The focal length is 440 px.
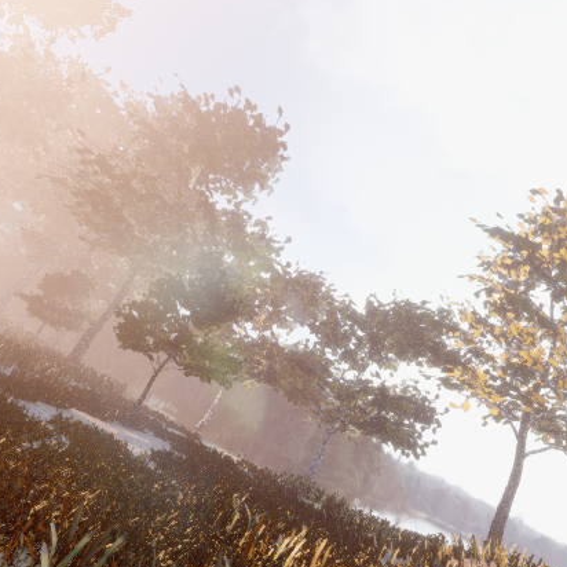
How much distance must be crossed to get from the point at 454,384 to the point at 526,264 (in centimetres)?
1238

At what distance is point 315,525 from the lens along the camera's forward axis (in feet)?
59.6

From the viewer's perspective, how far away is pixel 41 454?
10.5 meters

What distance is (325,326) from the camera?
129 feet

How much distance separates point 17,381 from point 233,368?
1001 cm

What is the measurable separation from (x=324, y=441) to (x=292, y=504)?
63.5 feet

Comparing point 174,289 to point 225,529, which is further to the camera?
point 174,289

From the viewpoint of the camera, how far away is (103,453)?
1273 centimetres

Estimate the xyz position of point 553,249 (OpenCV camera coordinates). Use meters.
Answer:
(23.79, -2.99, 36.00)

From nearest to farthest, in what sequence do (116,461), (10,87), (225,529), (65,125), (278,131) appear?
1. (225,529)
2. (116,461)
3. (278,131)
4. (10,87)
5. (65,125)

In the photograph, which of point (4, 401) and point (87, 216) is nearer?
point (4, 401)

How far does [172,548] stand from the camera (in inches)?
320

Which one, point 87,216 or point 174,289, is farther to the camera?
point 87,216

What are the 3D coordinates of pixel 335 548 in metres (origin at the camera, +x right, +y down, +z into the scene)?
(1.78, 8.58, 14.56)

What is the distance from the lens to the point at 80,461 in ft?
36.4

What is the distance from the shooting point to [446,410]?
35.6m

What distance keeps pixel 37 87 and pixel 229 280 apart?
31596 mm

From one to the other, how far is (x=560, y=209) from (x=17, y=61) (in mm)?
49016

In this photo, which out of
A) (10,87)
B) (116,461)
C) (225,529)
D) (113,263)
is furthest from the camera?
(113,263)

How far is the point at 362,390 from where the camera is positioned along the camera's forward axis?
35.9 metres

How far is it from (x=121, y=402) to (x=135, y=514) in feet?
68.1

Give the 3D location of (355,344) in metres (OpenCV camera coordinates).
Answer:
(6.76, 5.45, 39.51)

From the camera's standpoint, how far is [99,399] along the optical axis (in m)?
26.4
